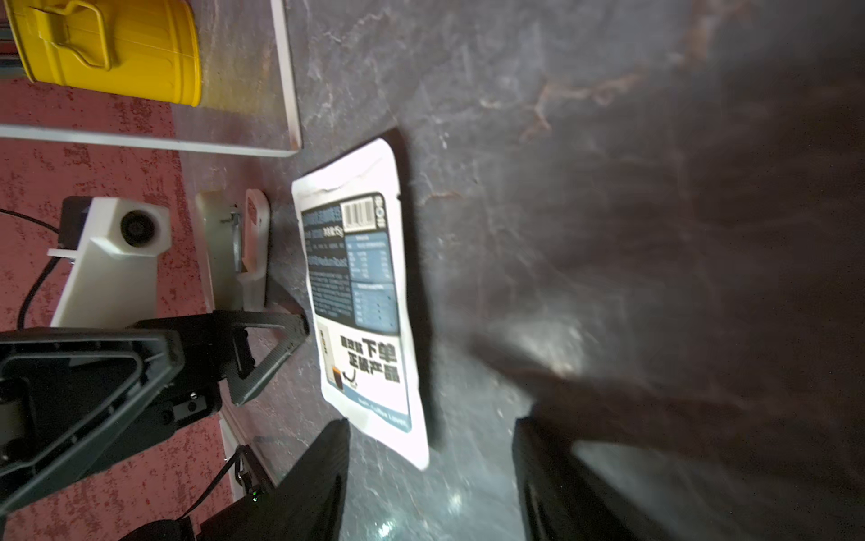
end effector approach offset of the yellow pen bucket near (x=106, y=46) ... 0.24 m.
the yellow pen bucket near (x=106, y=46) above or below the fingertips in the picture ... Above.
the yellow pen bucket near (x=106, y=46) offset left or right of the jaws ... Left: 0.27 m.
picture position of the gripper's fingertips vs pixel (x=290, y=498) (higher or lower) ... Higher.
